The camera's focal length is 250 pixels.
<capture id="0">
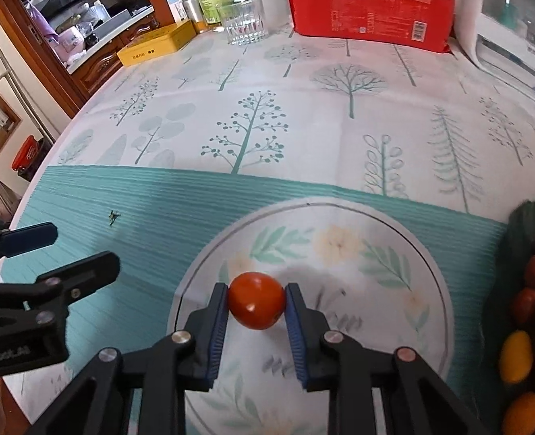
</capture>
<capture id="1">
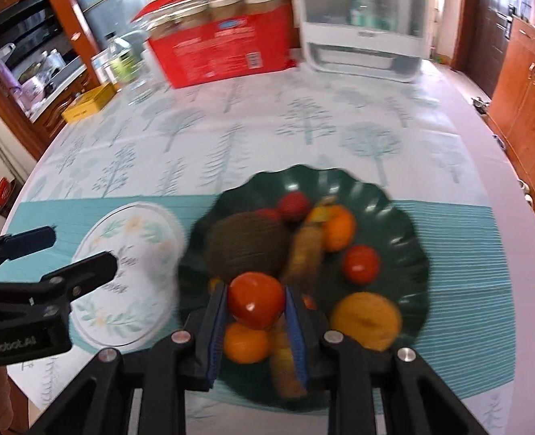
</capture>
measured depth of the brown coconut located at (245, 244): 0.18 m
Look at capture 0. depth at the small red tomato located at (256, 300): 0.10 m
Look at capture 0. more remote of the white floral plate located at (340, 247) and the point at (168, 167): The point at (168, 167)
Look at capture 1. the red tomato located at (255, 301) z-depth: 0.10 m
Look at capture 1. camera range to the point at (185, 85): 0.49 m
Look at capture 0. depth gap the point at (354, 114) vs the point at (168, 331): 0.07 m
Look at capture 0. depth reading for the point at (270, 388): 0.13 m
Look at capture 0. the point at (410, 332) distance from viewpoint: 0.13 m
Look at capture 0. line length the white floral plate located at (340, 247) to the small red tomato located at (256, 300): 0.08 m
